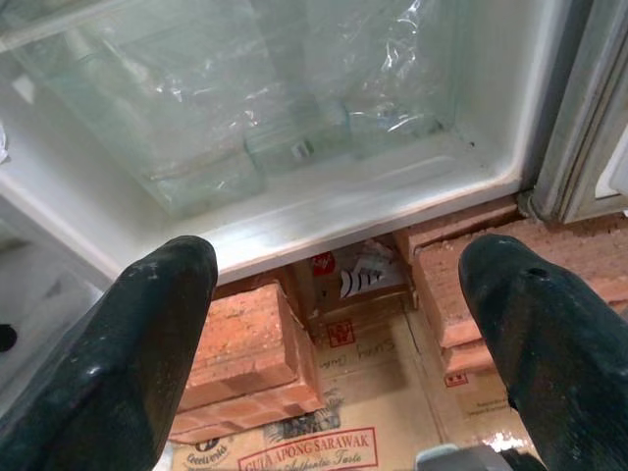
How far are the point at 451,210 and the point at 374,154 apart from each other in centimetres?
10.4

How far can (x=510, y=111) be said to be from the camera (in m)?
0.344

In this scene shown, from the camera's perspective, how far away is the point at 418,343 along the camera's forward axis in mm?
557

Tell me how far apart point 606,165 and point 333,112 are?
0.783 feet

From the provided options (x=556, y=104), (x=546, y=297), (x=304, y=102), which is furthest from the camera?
(x=304, y=102)

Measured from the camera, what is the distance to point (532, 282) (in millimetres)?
73

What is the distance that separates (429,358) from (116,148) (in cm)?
45.3

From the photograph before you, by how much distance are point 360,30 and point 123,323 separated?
1.137 feet

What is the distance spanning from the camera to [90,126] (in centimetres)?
35.7

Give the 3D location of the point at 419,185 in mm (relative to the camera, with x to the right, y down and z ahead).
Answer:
(104, -51, 407)

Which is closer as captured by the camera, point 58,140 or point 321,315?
point 58,140

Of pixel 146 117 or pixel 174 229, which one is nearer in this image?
pixel 146 117

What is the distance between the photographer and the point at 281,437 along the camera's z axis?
0.530 m

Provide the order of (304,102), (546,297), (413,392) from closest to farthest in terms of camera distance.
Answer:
(546,297)
(304,102)
(413,392)

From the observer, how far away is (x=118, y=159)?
0.391m

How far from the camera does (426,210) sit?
0.402 metres

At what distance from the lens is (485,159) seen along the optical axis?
40.2cm

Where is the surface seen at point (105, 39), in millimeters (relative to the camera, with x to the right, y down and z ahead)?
(-162, -151, 306)

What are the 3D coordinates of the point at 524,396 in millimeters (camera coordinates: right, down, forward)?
(40, 31, 77)

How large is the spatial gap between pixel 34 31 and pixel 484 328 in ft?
1.173

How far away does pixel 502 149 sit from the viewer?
38.0cm

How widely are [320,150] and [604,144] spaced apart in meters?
0.255

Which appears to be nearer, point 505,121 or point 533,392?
point 533,392
